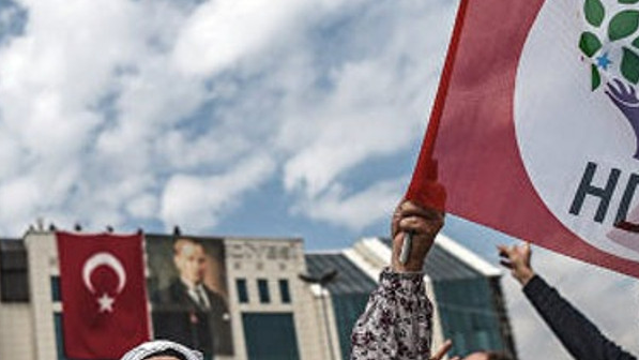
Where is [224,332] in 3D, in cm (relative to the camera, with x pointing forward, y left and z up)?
(4792, 451, -723)

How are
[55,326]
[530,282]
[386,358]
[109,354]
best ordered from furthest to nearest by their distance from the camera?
[55,326] → [109,354] → [530,282] → [386,358]

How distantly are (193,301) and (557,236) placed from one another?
143ft

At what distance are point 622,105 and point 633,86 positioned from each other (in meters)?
0.09

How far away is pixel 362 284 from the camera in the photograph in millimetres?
53121

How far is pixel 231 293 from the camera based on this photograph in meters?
49.5

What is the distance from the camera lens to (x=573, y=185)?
11.1ft

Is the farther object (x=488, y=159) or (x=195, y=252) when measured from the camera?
(x=195, y=252)

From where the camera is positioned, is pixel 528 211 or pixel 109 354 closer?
pixel 528 211

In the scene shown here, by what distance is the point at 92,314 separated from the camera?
12.0m

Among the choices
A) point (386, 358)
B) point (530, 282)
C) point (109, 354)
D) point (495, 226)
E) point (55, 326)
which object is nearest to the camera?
point (386, 358)

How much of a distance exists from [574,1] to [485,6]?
0.38 meters

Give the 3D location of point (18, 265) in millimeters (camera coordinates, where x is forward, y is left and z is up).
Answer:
(45796, 13836, -3892)

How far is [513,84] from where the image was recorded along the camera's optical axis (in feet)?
11.1

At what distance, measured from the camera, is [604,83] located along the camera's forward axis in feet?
11.6

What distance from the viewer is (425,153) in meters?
2.58

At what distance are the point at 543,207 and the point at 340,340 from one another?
4707 cm

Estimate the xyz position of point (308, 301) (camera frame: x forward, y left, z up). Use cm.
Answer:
(5091, 55, -606)

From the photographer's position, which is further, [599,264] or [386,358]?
[599,264]

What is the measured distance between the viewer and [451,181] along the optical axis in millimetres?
3201

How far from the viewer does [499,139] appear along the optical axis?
3.33 meters

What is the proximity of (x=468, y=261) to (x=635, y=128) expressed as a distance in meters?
51.1

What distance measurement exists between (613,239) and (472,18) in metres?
0.83
